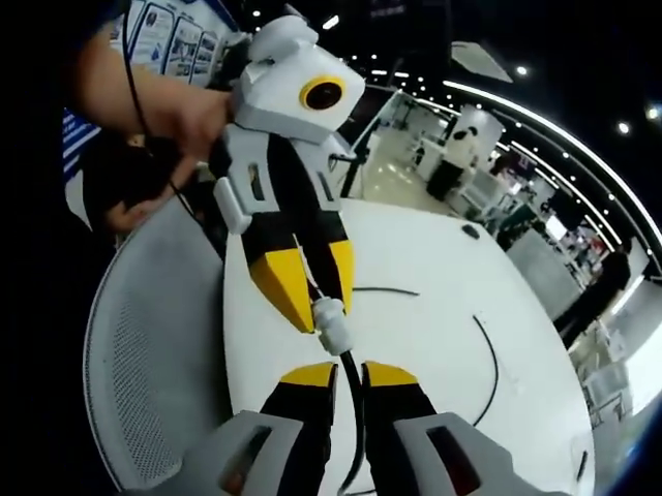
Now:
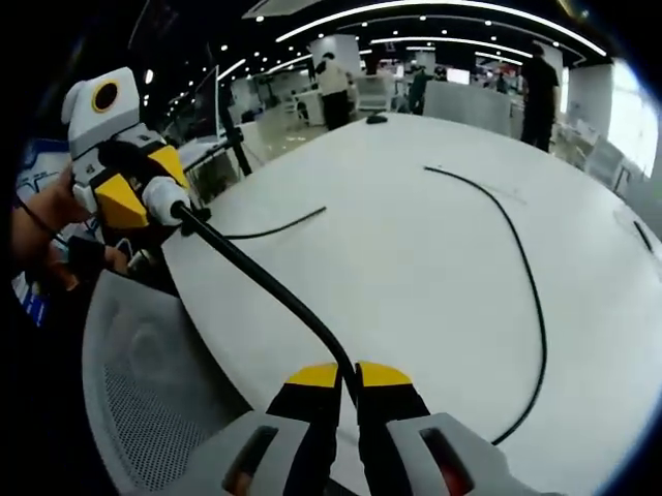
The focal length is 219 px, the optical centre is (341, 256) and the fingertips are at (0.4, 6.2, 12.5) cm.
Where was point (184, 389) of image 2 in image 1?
[187, 356]
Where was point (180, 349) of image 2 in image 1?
[200, 317]
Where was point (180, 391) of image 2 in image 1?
[183, 356]
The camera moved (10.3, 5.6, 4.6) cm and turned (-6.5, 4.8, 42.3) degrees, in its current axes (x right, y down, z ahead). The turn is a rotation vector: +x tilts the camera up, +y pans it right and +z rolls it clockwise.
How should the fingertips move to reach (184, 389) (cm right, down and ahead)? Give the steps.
Same point in image 1: (187, 356)
Lens distortion: too large to triangulate
Depth ≈ 18.0 cm
Right of the camera ≈ -19.3 cm
Down from the camera ≈ 16.3 cm
From the fingertips = (right, down, depth) − fingertips = (-19.3, 16.3, 18.0) − (0.4, 6.2, 12.5) = (-19.7, 10.1, 5.5) cm
Would closing now pinch that exact spot? no
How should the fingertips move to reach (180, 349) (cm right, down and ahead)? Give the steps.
Same point in image 1: (200, 317)
Lens distortion: too large to triangulate
Depth ≈ 23.1 cm
Right of the camera ≈ -23.2 cm
Down from the camera ≈ 13.4 cm
From the fingertips = (right, down, depth) − fingertips = (-23.2, 13.4, 23.1) − (0.4, 6.2, 12.5) = (-23.6, 7.2, 10.6) cm
Would closing now pinch that exact spot? no
